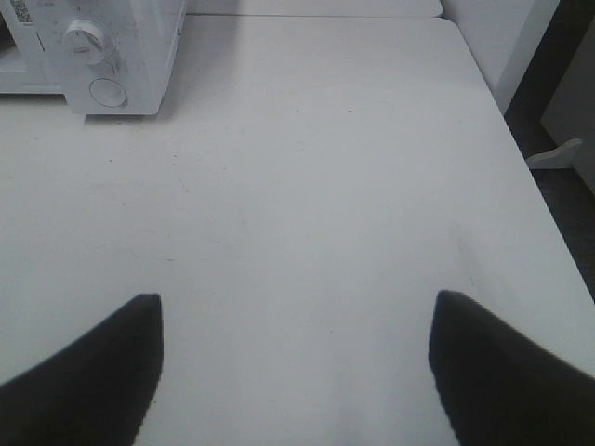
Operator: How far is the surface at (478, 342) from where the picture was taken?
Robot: The depth is 9.5 centimeters.
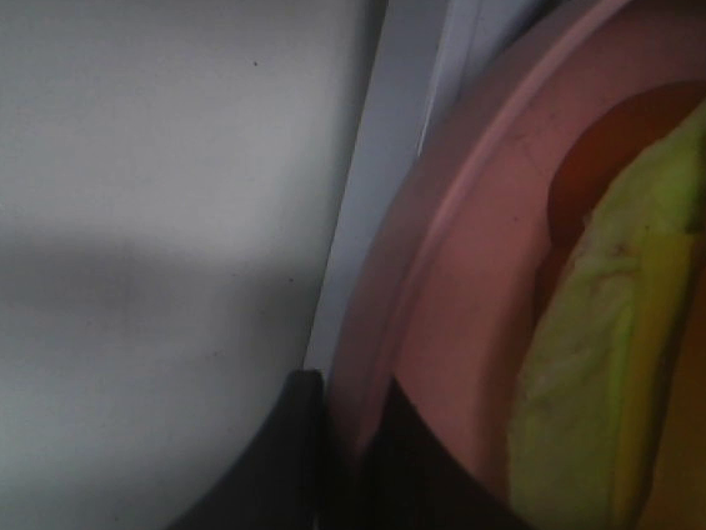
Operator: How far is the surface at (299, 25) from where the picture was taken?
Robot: The depth is 17.4 centimeters.
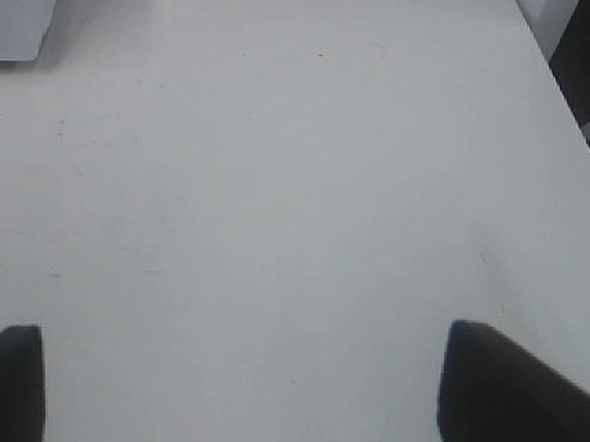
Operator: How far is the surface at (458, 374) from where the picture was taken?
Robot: The depth is 11.6 centimeters.
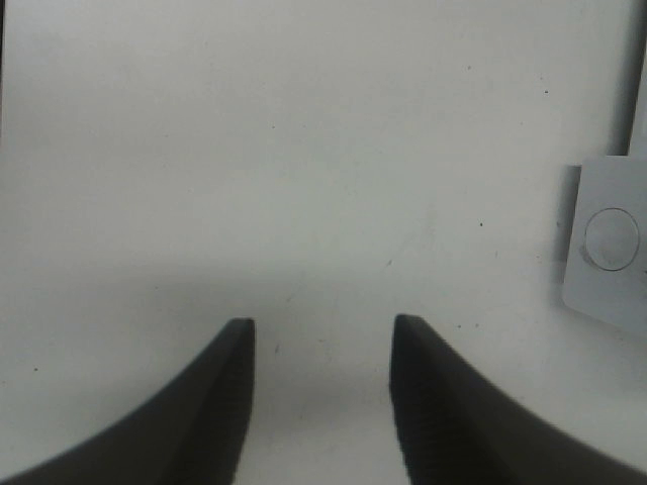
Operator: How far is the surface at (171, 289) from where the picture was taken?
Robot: The depth is 26.4 centimeters.
